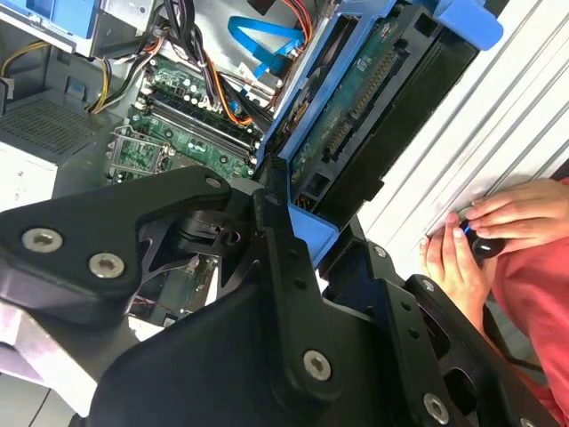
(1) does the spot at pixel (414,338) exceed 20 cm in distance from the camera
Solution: No
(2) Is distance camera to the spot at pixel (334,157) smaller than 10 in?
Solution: Yes
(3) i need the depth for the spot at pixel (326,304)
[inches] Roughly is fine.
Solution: Approx. 4 in
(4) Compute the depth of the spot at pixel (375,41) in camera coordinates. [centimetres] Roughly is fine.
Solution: Approx. 12 cm
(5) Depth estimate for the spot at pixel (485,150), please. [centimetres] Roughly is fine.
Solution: Approx. 47 cm
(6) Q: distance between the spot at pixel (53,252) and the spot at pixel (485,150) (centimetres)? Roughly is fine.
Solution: Approx. 52 cm
